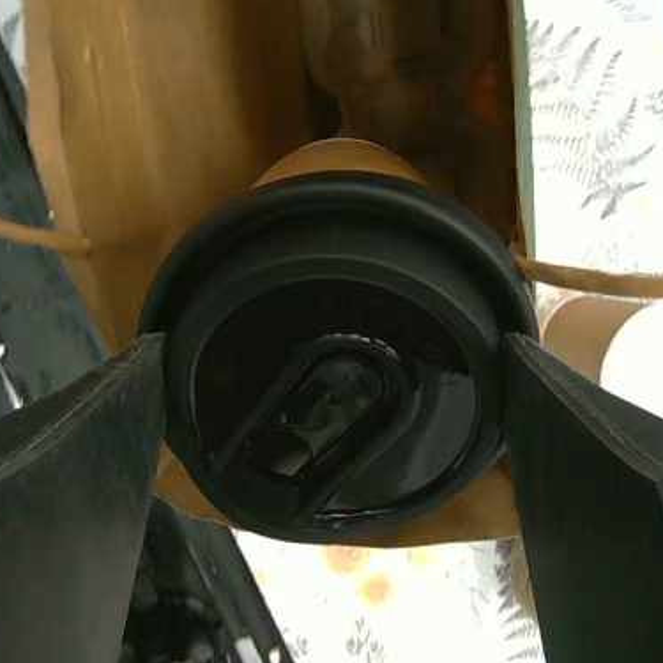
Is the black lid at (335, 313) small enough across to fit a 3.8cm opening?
no
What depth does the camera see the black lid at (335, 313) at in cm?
13.4
